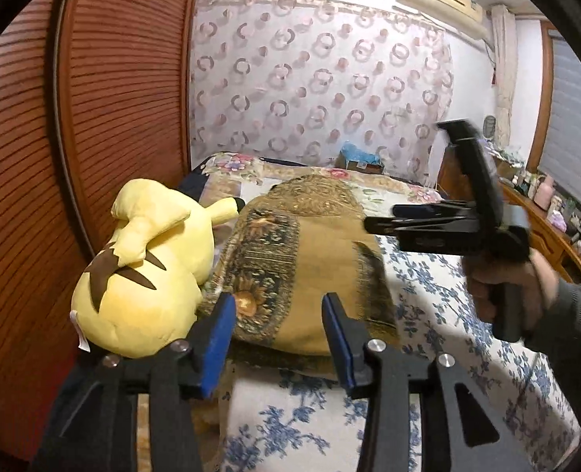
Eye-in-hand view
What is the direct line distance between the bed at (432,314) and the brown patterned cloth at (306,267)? 191mm
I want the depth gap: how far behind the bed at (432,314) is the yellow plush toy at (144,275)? 68mm
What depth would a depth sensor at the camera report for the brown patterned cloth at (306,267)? 220mm
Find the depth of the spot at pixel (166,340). 304mm
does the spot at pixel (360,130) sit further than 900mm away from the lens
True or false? true
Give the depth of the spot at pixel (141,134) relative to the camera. 657mm
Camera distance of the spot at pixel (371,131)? 1858mm
